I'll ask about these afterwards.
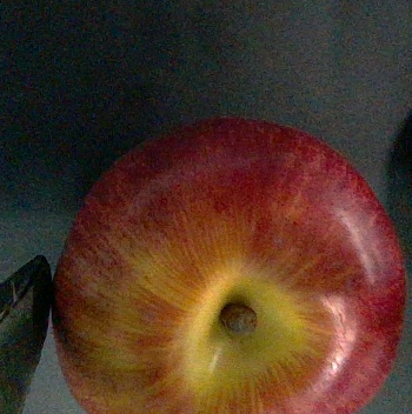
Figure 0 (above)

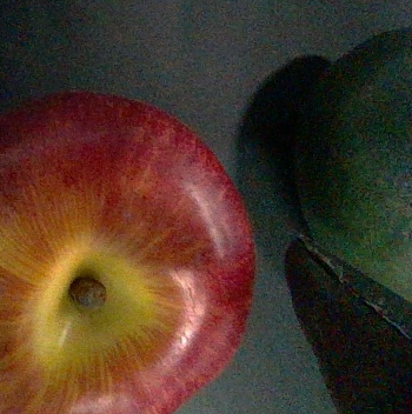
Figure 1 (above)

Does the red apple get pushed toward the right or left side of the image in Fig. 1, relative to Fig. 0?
left
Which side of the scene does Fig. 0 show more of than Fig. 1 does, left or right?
left
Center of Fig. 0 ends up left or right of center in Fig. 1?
left
